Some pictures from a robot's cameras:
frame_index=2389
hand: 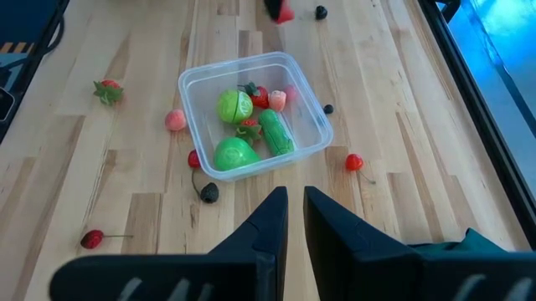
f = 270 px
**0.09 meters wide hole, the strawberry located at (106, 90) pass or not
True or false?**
true

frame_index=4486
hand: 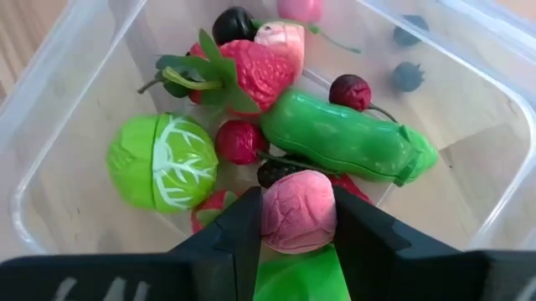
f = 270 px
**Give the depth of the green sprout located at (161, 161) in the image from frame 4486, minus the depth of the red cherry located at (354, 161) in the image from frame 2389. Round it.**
-0.28 meters

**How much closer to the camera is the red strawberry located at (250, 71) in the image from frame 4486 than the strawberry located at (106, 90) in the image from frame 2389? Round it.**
0.29 meters

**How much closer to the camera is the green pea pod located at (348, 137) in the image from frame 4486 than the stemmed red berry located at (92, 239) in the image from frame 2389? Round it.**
0.20 meters

